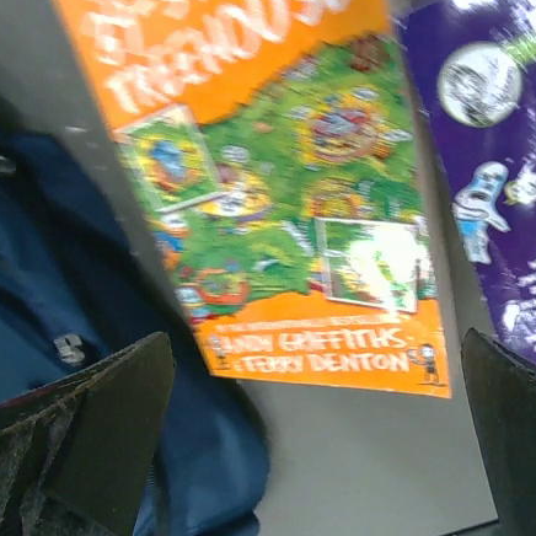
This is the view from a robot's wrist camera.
**Please say if the bag at (44,291) is on the left or right of the tool.**
Left.

**Guess how far the bag at (44,291) is from the lens. I need it in inches.**
9.2 in.

